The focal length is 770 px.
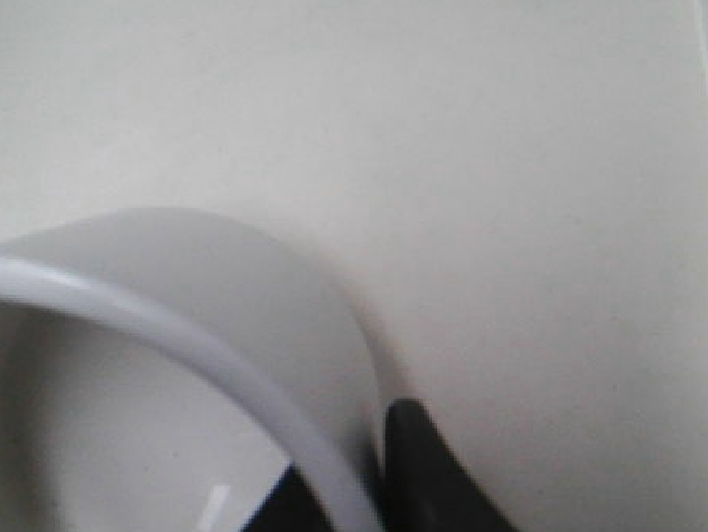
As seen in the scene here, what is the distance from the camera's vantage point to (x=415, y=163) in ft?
0.657

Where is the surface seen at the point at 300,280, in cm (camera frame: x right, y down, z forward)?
(-1.3, 0.4, 19.5)

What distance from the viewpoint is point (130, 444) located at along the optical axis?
7.29 inches

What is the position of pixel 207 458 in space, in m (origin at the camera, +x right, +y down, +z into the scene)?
(-0.035, 0.046, 0.187)

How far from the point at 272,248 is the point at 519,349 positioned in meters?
0.068

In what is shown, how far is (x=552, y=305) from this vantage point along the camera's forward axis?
201 millimetres

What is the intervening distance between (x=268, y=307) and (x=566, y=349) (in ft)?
0.276

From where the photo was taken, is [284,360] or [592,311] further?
[592,311]

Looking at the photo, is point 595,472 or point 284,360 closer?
point 284,360

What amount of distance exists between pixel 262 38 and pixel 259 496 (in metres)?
0.114

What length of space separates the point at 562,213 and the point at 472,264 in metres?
0.027

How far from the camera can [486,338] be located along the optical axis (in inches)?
7.83

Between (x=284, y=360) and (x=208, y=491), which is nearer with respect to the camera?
(x=284, y=360)

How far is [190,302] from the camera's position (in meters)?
0.104

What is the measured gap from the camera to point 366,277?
0.198 m

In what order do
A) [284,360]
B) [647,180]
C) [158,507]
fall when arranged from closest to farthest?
[284,360] → [158,507] → [647,180]

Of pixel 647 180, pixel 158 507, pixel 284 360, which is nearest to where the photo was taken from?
pixel 284 360

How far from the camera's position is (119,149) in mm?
195

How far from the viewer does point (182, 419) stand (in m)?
0.187

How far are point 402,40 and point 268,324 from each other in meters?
0.099

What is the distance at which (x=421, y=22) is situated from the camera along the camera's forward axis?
203 millimetres

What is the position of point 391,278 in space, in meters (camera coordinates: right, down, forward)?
(0.010, 0.003, 0.198)
